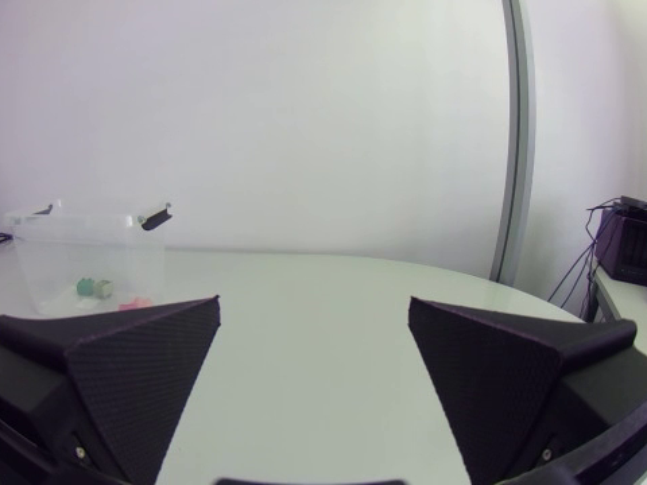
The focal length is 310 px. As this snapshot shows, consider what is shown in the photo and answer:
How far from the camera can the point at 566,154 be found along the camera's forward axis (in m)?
0.869

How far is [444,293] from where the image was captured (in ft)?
1.955

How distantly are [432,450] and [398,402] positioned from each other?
78mm

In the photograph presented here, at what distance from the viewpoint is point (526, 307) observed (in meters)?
0.516

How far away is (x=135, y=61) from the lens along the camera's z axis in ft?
2.016

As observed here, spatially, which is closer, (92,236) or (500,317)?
(500,317)

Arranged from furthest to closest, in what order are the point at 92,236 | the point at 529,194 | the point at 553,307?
the point at 529,194, the point at 553,307, the point at 92,236

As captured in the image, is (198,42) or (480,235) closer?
(198,42)

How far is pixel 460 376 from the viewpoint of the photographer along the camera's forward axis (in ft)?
0.232

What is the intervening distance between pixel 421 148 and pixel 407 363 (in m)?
0.613

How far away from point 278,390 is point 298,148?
1.949ft

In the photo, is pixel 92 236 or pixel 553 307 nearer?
pixel 92 236

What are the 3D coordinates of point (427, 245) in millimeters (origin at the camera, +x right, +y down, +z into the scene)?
(310, 12, 876)

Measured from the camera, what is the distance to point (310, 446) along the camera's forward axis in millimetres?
243

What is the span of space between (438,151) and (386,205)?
8.72 inches

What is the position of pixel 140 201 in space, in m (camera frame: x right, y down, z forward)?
(-0.500, -0.107, 0.729)

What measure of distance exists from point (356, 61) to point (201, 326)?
806mm

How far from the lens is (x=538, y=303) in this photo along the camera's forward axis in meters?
0.530

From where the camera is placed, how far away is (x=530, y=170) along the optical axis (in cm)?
56.9

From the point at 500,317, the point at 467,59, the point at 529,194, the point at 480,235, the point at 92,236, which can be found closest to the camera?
the point at 500,317

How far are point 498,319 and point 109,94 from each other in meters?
0.952

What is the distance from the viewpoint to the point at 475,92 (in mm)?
765

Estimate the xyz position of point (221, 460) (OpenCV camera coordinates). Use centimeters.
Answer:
(-8.9, 19.6, 21.3)
